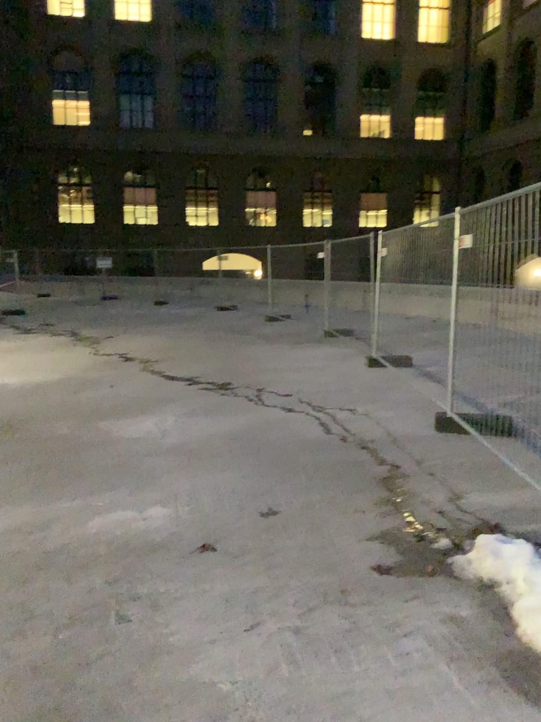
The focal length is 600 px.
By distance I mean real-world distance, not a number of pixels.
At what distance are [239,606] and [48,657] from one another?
0.79 metres

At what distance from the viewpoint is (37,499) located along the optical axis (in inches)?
151

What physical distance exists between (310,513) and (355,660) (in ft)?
4.53

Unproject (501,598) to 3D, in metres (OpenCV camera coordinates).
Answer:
(1.02, 1.07, 2.61)

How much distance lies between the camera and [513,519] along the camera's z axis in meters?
3.45

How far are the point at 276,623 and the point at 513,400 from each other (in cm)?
247

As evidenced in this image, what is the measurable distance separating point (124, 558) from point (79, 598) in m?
0.39

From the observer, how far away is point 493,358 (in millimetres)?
4293

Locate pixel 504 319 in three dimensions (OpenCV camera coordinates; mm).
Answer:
(1663, -243, 4219)

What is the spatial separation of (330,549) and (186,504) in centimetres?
103

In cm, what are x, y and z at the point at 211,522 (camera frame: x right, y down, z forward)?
(-34, 98, 348)

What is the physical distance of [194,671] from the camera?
7.15 ft

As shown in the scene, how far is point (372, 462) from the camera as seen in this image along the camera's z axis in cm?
453

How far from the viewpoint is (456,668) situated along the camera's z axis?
7.16 feet

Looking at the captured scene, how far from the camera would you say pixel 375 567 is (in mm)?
2941

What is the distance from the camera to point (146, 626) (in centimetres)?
245

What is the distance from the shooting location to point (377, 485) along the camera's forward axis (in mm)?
4066
